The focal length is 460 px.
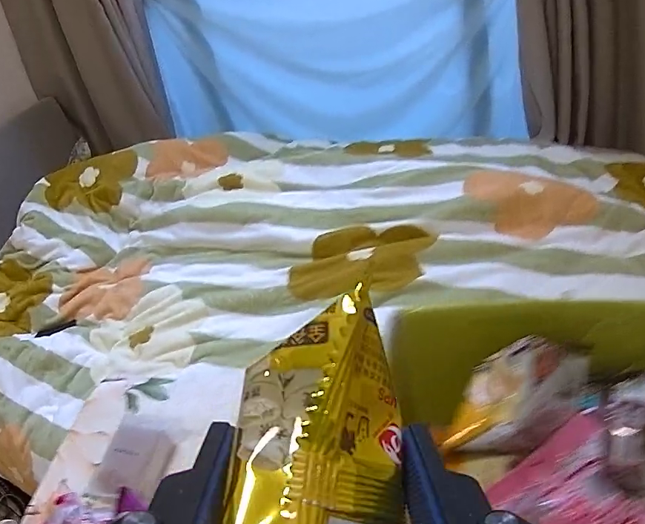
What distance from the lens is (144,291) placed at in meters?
0.980

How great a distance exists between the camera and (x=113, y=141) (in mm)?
1534

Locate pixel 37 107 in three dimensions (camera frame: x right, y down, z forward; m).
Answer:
(-1.052, -0.619, 1.392)

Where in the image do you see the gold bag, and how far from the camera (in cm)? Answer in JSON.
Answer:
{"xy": [314, 484], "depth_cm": 7.9}

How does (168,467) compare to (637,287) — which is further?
(637,287)

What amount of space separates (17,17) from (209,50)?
2.560ft

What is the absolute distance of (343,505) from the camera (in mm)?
81

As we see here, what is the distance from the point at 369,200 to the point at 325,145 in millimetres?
410

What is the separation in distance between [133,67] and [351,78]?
2.442 feet

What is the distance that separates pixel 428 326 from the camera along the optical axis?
34.7 cm

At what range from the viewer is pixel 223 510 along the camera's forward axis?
81 mm

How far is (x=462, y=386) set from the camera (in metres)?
0.365

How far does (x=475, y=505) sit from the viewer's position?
0.245 ft

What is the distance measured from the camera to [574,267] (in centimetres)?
77.9

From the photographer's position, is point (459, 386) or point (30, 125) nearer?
point (459, 386)

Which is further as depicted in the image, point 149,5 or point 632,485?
point 149,5

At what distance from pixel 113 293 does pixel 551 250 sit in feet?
3.194

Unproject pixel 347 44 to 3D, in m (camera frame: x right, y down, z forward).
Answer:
(0.083, -0.730, 1.396)
